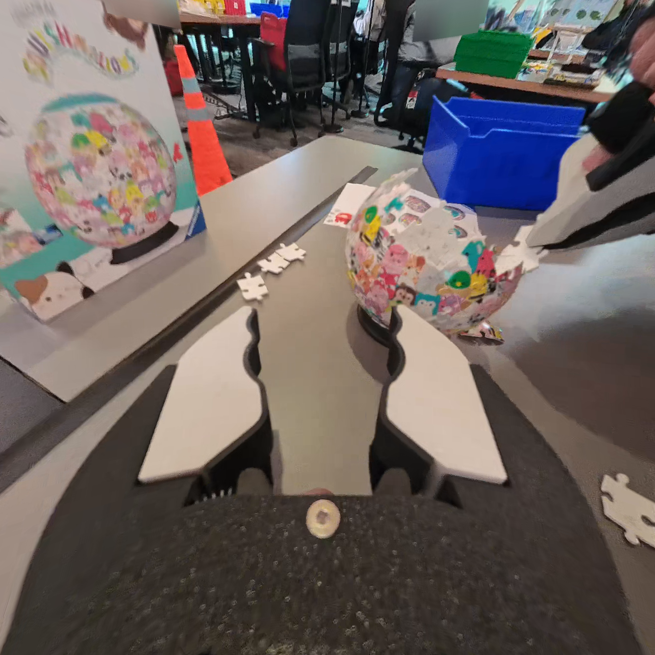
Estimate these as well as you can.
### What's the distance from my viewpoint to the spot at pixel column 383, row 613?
1.5 in

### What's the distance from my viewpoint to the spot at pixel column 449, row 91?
64.0 in

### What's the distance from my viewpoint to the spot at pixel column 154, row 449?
2.5 in

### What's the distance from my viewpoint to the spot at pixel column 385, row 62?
69.0 in

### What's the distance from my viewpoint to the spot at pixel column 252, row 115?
113.8 in

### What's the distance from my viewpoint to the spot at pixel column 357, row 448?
7.2 in

